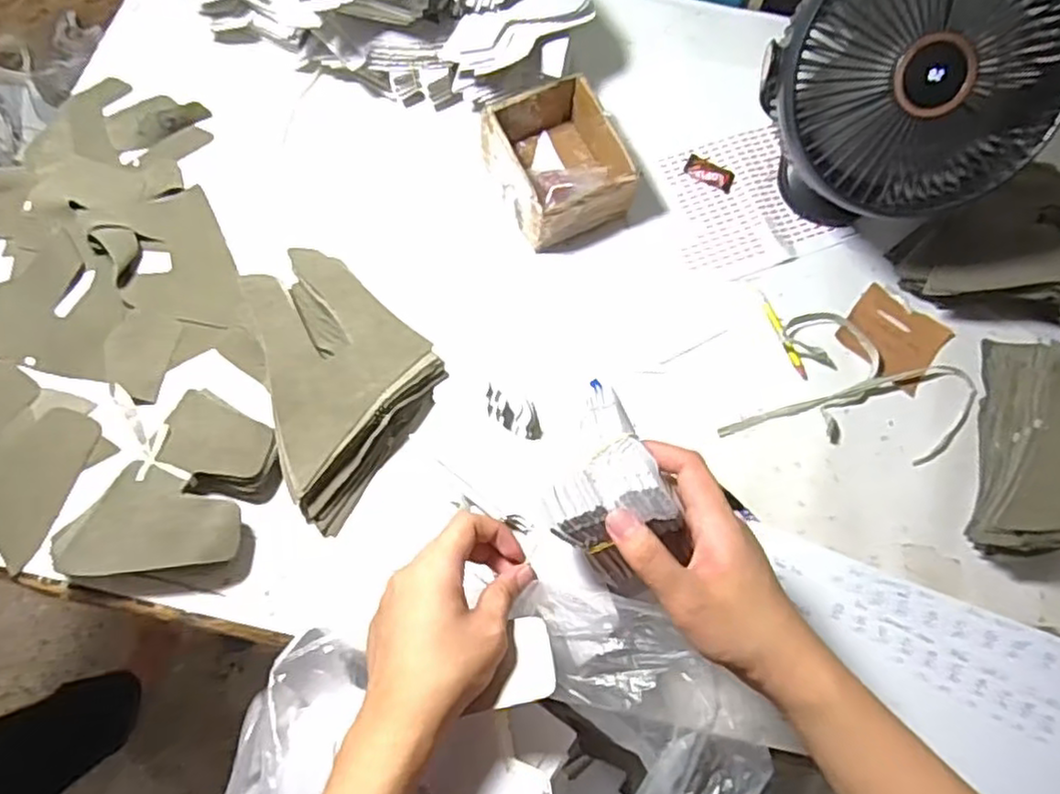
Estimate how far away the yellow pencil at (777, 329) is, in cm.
61.4
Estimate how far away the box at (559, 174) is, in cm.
63.2
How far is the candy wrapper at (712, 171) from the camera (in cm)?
67.1
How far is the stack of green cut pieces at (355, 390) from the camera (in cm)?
56.3
